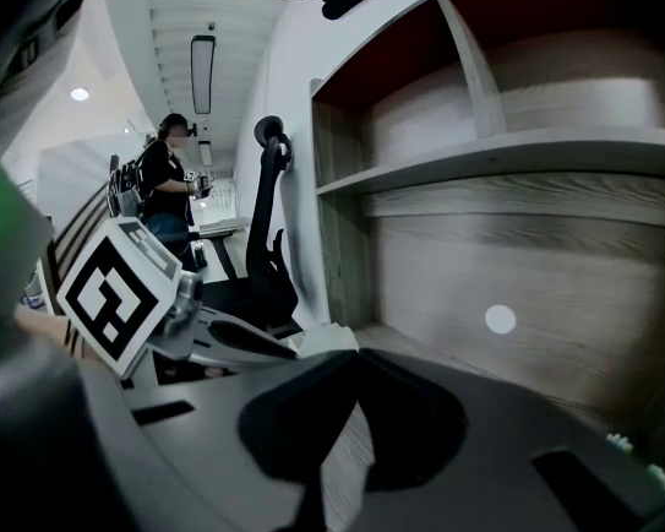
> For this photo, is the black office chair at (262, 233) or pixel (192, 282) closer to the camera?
pixel (192, 282)
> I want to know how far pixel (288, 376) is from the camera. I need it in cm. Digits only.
7.3
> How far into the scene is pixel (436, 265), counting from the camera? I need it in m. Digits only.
0.301
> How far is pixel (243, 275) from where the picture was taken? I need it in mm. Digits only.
1098
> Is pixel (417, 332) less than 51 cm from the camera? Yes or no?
yes
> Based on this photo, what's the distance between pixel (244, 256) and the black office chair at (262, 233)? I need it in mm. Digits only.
551
